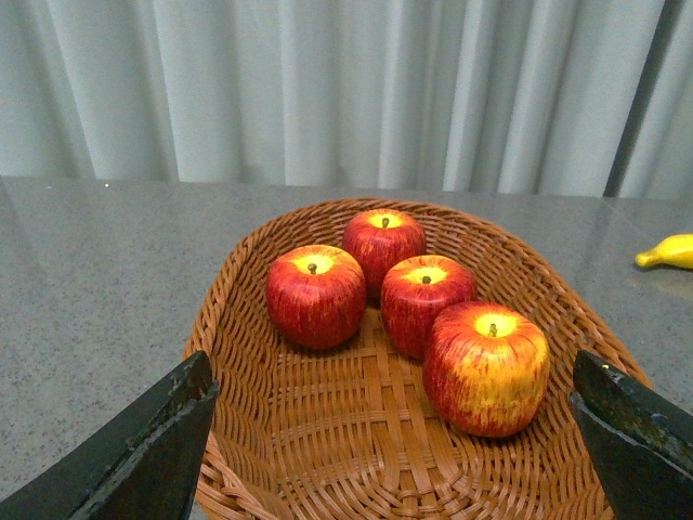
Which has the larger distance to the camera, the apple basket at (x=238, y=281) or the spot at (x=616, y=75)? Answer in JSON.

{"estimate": "spot at (x=616, y=75)"}

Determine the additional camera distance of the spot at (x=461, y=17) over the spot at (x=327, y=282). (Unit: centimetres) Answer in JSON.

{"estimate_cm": 27.4}

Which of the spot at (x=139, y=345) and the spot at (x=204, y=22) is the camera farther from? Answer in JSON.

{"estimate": "spot at (x=204, y=22)"}

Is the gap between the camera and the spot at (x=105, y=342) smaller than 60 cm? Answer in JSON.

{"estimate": true}

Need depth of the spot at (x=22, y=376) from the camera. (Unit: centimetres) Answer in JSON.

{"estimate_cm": 30.1}

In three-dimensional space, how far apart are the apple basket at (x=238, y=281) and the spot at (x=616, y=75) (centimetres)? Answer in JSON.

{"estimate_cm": 56.4}

